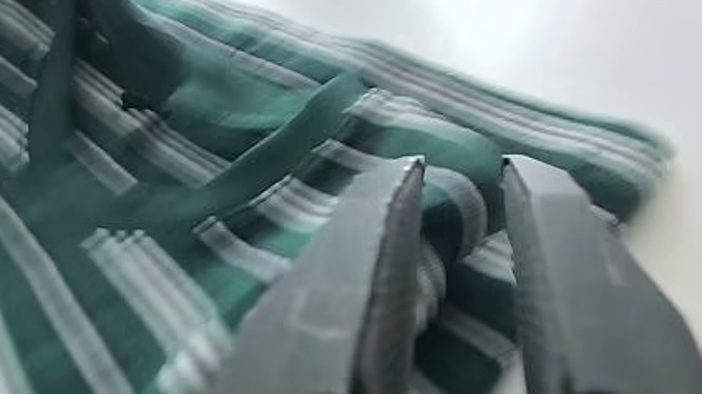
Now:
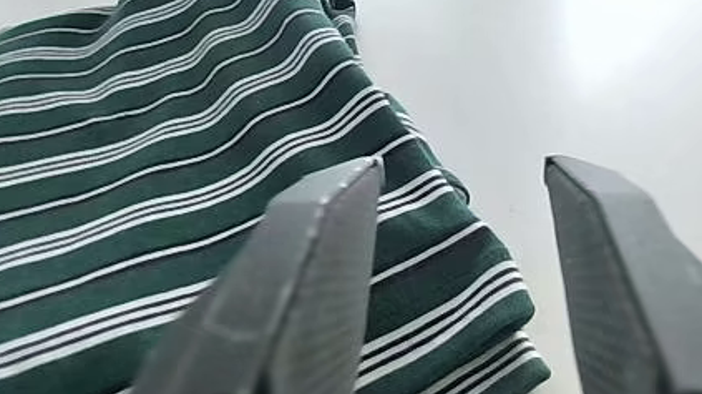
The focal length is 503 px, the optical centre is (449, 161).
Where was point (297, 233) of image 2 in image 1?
on the gripper
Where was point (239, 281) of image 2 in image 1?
on the gripper
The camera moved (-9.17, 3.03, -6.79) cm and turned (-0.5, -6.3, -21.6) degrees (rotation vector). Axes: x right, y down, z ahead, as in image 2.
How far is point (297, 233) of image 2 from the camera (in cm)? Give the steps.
In image 1: it moves with the camera, so can't triangulate
Depth ≈ 6.8 cm
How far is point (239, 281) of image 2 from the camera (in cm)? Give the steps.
In image 1: it moves with the camera, so can't triangulate
Depth ≈ 6.2 cm
